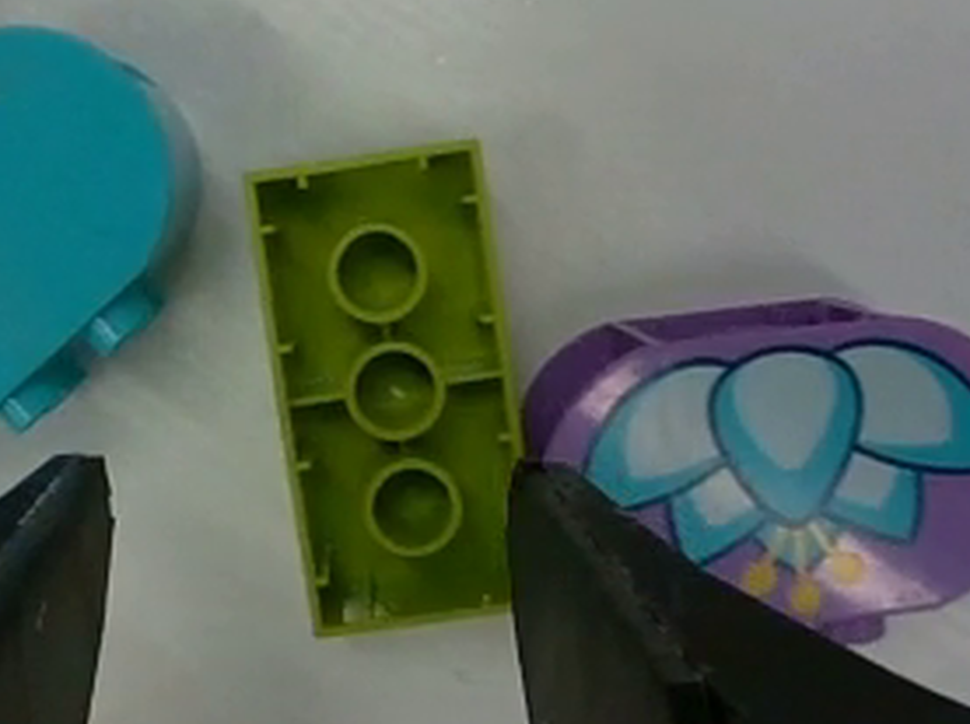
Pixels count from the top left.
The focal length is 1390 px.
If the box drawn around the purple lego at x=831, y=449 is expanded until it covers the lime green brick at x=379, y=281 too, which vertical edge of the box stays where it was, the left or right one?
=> right
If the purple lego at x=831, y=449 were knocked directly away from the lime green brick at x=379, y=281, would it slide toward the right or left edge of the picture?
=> right
